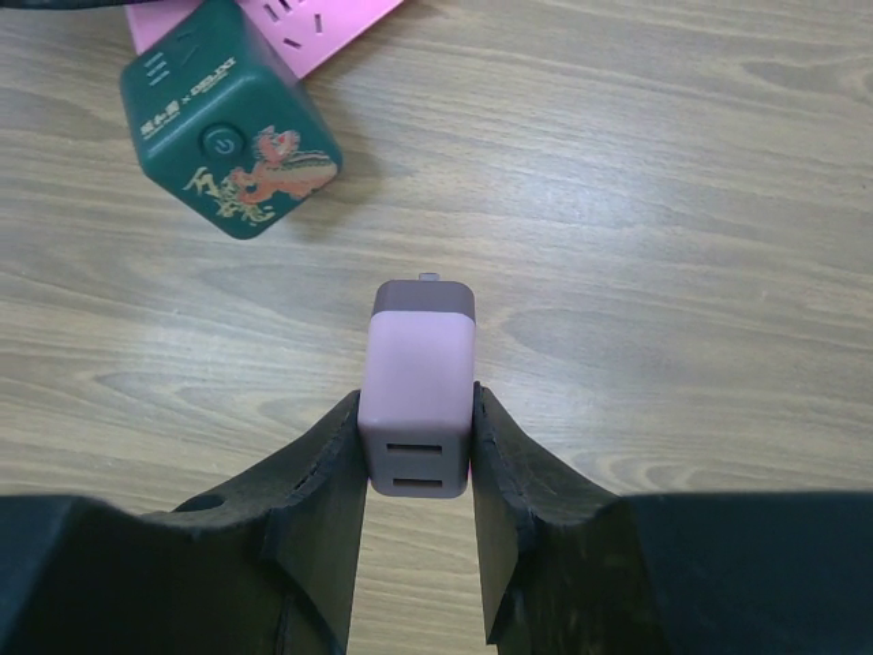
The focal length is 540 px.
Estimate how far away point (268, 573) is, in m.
0.066
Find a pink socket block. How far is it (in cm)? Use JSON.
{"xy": [307, 30], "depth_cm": 23.6}
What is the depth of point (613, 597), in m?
0.042
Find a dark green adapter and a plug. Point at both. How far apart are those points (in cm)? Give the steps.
Dark green adapter: at (228, 133), depth: about 18.7 cm
Plug: at (416, 392), depth: about 12.3 cm
Gap across the image: about 10.8 cm
Depth gap = 18.7 - 12.3 = 6.4 cm
Straight-line distance = sqrt(gap across the image^2 + depth gap^2) = sqrt(10.8^2 + 6.4^2) = 12.6 cm
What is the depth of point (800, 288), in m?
0.276
